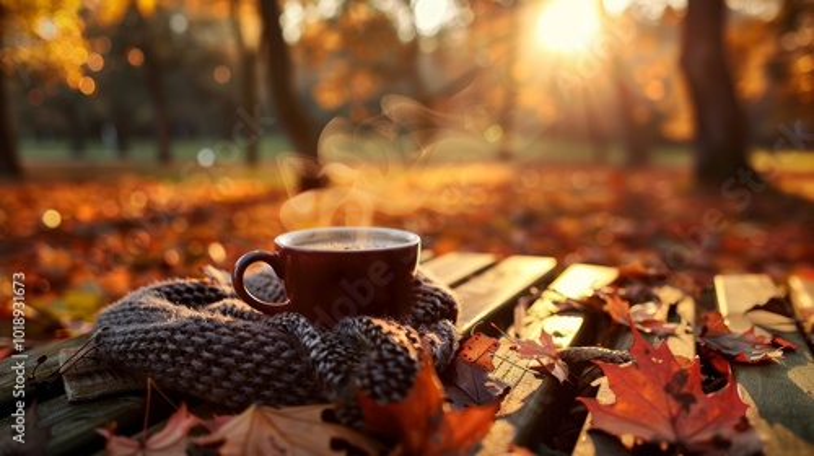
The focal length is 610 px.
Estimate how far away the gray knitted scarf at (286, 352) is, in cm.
33.8
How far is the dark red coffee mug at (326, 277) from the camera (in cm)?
36.8
